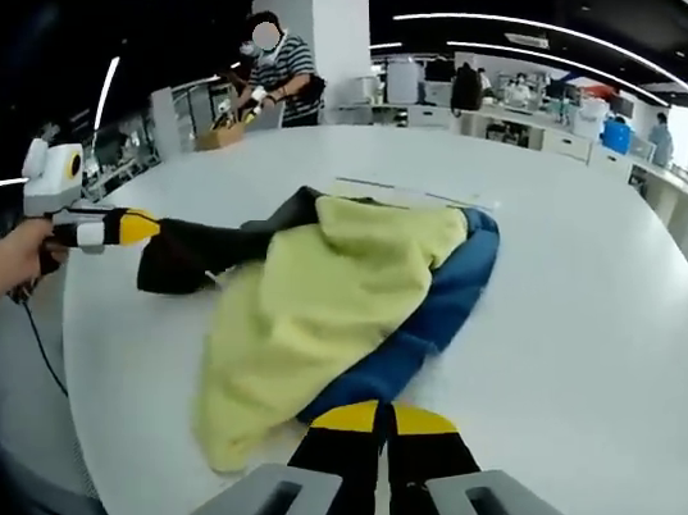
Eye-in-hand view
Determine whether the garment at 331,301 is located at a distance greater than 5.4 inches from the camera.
yes
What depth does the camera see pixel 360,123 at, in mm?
2831 millimeters
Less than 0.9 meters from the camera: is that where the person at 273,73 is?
no
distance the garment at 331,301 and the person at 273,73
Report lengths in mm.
1634 millimeters
